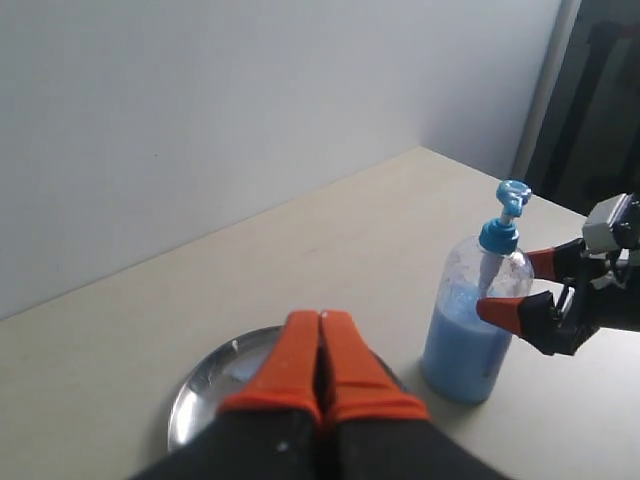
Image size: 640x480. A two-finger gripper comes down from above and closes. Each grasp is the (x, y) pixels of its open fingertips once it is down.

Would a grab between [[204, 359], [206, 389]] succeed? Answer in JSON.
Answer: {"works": false, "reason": "slips"}

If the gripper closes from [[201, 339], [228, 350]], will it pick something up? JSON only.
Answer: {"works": false, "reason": "finger_hits_object"}

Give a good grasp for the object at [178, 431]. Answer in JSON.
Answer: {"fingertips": [[193, 365], [220, 380]]}

